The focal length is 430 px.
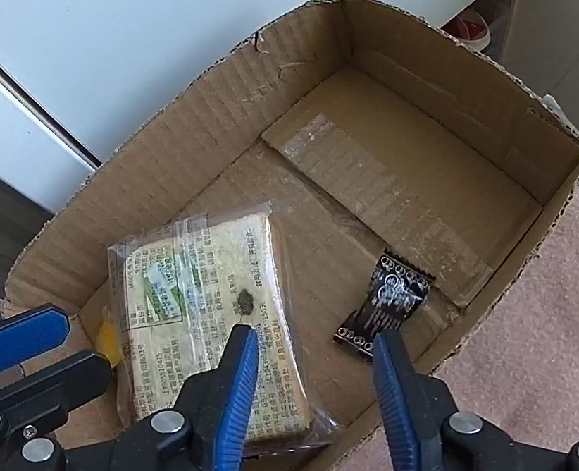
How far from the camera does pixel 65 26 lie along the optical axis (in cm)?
18.1

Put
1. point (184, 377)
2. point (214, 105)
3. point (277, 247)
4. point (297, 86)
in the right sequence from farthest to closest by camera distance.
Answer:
point (297, 86)
point (214, 105)
point (277, 247)
point (184, 377)

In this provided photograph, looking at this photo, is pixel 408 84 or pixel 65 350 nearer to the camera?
pixel 65 350

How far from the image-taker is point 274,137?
0.845 ft

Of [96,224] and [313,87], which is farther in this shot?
[313,87]

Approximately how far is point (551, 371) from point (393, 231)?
111 millimetres

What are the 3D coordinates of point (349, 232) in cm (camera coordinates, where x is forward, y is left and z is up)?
(23.0, -3.1, 0.2)

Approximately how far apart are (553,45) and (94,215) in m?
0.659

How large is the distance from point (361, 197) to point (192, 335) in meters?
0.114

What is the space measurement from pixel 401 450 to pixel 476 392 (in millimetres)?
135

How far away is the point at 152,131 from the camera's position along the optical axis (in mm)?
215

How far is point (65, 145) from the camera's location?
22.6 centimetres

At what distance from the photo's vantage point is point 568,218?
0.678ft

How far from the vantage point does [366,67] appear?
0.853ft

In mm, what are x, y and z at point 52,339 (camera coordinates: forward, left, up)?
(154, 96, -42)

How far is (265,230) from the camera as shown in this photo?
20.2 cm

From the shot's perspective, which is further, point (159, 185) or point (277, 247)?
point (159, 185)

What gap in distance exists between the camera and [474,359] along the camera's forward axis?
195 millimetres

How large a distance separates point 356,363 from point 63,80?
21.2 cm

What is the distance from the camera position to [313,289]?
0.731 feet

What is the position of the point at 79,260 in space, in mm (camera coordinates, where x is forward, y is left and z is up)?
(228, 120, -14)

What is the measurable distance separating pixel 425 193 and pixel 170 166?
141 millimetres

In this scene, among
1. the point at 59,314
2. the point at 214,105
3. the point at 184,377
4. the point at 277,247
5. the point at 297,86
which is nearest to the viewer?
the point at 59,314
